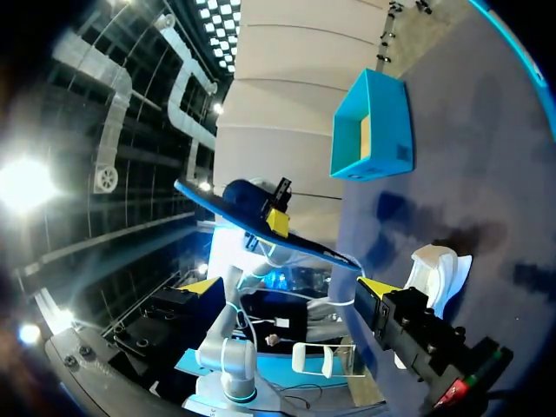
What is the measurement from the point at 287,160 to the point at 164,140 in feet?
14.079

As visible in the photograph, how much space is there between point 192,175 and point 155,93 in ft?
10.132

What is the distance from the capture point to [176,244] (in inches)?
201.61

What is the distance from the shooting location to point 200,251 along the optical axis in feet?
19.414

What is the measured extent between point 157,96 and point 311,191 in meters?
4.580

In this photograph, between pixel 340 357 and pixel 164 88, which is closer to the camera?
pixel 340 357

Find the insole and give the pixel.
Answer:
[251,228]

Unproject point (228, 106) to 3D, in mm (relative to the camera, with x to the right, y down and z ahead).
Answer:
(-700, -1205, 1715)

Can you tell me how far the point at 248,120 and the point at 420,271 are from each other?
6.345 feet

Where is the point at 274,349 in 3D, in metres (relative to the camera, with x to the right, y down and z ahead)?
(-0.231, 2.027, 2.174)

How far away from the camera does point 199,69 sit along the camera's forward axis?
11.843ft

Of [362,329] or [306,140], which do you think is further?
[306,140]

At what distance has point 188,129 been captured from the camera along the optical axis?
4.477m

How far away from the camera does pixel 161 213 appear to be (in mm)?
4397

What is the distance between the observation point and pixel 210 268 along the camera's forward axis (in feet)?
5.956

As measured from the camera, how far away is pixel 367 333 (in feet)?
1.624

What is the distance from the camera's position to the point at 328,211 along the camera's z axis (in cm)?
207.9

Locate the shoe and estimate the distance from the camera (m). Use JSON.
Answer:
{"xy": [439, 268], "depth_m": 0.203}

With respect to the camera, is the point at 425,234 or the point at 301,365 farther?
the point at 301,365
